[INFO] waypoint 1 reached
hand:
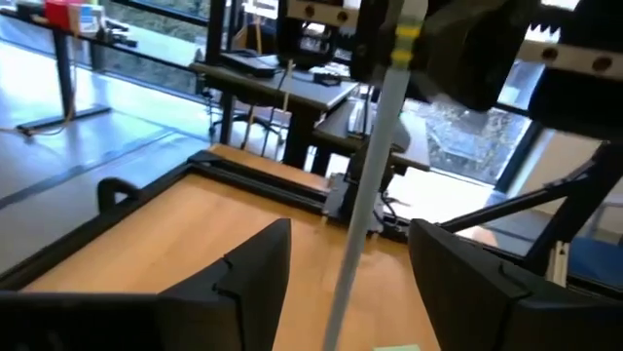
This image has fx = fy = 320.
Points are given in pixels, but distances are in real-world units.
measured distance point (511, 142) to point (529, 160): 0.25 m.
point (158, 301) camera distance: 0.03 m.
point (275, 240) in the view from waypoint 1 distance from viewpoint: 0.08 m.
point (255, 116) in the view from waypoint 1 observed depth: 2.97 m.
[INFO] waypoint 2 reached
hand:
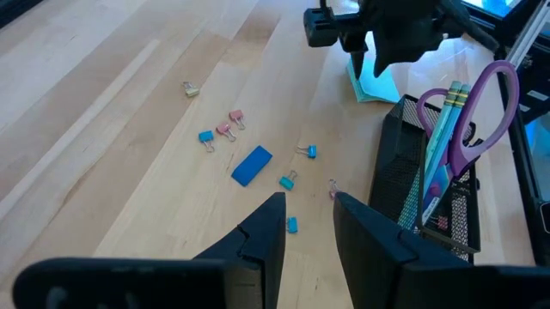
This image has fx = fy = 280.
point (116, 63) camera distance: 0.34 m.
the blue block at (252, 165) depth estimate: 0.31 m.
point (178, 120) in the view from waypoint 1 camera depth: 3.07 m.
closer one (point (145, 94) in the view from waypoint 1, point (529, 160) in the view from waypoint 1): Point (529, 160) in the view from waypoint 1.
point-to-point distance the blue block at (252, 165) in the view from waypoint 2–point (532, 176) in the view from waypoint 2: 0.42 m.
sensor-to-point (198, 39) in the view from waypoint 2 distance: 0.39 m.
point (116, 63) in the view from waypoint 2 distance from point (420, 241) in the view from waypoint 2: 0.38 m.
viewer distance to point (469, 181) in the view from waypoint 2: 0.28 m.
